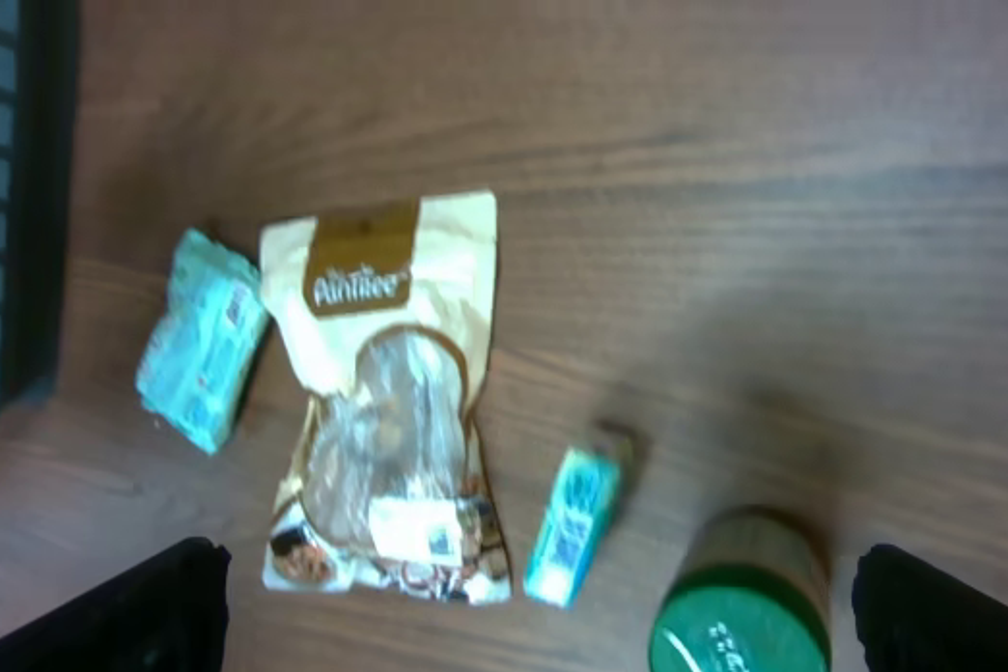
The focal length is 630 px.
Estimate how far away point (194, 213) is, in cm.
42.6
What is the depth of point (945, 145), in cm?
25.8
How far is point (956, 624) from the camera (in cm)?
7.2
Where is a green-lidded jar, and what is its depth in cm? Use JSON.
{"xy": [740, 644], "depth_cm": 22.0}
